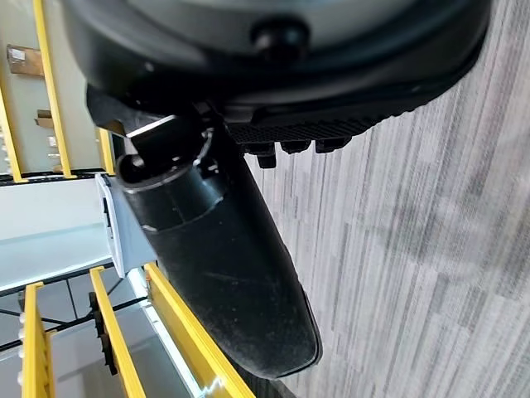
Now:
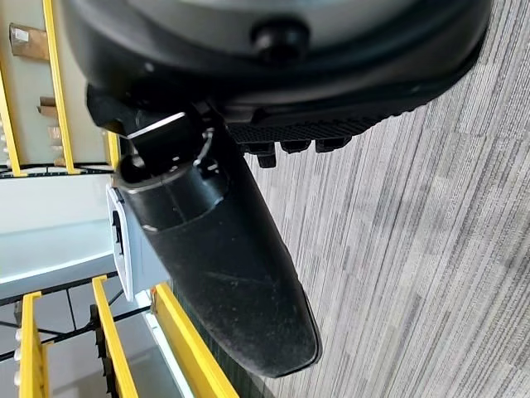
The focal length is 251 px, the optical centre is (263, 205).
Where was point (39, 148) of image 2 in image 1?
[38, 157]
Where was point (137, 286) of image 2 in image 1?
[127, 264]
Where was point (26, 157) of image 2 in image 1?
[26, 166]
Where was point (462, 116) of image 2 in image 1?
hidden
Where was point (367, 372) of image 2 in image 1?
[319, 303]
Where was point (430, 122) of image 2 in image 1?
hidden
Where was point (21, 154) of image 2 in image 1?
[21, 163]
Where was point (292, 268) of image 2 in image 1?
on the gripper
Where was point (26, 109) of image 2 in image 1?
[25, 121]
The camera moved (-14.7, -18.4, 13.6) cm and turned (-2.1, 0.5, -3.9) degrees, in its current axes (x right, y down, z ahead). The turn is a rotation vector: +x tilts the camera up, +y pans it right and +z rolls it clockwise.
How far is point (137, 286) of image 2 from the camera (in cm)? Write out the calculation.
Same point in image 1: (127, 264)
Lens distortion: small
With the camera's turn undone = (127, 264) rotated by (2.1, -0.5, 3.9) degrees = (122, 245)
Disparity in y = 245 - 286 = -41 px
Pixels from centre = 245 - 205 = 40 px
Depth = (focal length · move down - pixels from centre · move ahead) / disparity = (251 · (-18.4) - 40 · 13.6) / (-41) = (-4618.4 - 544) / (-41) = -5162.4 / (-41) = 125.9 cm
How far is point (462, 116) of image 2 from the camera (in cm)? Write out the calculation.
Same point in image 1: hidden, so can't triangulate
Depth by eye ≈ 49.9 cm
